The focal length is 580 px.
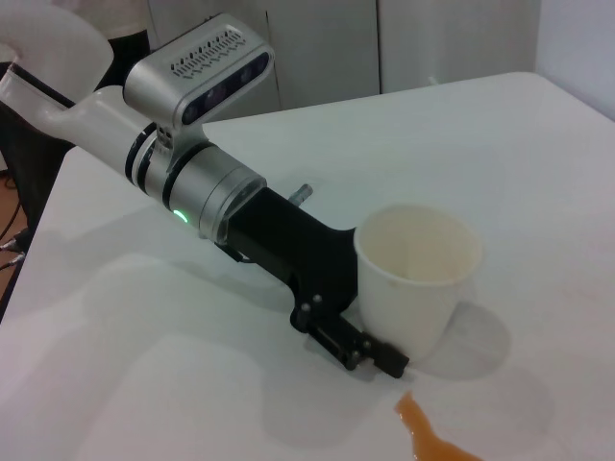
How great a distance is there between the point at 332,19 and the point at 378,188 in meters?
0.95

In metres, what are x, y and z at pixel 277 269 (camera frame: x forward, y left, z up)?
(0.385, 0.024, -0.025)

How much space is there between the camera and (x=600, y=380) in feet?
1.18

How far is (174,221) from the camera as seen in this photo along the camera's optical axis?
0.54 m

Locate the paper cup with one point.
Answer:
(418, 279)

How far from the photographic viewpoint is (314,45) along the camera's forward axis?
1.43m

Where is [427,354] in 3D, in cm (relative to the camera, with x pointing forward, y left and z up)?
(38.5, -7.4, -8.1)

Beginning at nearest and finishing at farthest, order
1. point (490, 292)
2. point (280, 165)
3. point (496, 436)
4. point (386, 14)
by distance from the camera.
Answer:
point (496, 436) → point (490, 292) → point (280, 165) → point (386, 14)

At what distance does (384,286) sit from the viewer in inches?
13.45

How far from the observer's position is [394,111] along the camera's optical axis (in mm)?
712

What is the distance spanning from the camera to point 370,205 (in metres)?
0.54

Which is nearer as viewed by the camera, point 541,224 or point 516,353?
point 516,353

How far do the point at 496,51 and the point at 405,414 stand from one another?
69.0 centimetres

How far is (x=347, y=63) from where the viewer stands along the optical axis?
1.46 meters

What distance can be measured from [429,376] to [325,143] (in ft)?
1.14

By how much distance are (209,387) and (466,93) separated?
0.53 meters

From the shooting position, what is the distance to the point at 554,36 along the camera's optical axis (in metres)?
0.73

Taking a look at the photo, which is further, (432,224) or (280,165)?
(280,165)
